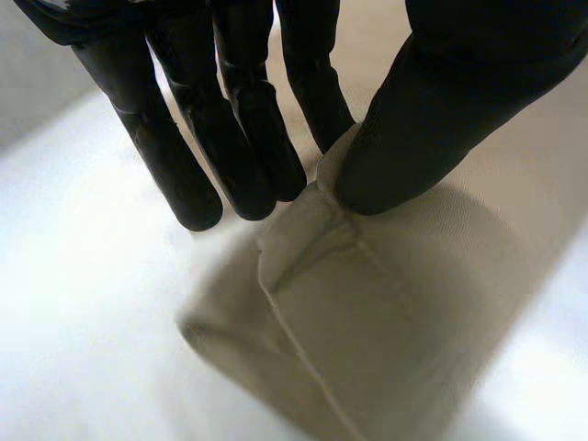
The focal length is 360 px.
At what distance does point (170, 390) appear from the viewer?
0.23 metres

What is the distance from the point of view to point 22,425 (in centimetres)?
25.7

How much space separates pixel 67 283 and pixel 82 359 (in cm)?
9.0

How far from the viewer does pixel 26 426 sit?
0.836 feet

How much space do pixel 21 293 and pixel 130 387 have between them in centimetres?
19.1

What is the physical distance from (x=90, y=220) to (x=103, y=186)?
0.05m

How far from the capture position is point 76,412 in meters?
0.25

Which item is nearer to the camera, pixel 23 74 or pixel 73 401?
pixel 73 401

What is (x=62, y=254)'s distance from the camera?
1.199 ft

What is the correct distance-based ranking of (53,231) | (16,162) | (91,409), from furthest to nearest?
1. (16,162)
2. (53,231)
3. (91,409)

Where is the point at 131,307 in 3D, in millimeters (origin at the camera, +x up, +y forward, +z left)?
(-68, 291, 132)

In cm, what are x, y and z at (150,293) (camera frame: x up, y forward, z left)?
(-5.7, 29.2, 11.8)

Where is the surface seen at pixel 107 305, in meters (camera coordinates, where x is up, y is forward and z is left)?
(-0.069, 0.303, 0.159)

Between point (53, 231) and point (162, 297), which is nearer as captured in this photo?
point (162, 297)

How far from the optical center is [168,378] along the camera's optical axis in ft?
0.79

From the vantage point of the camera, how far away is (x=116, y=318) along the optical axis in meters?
0.29

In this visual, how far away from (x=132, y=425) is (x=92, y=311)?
11.8 centimetres

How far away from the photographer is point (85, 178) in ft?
1.44

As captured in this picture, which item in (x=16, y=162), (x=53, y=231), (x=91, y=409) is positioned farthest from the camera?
(x=16, y=162)

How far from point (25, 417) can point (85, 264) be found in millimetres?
132

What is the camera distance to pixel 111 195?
396 mm

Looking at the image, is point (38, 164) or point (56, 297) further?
point (38, 164)

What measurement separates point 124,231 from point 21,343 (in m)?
0.13
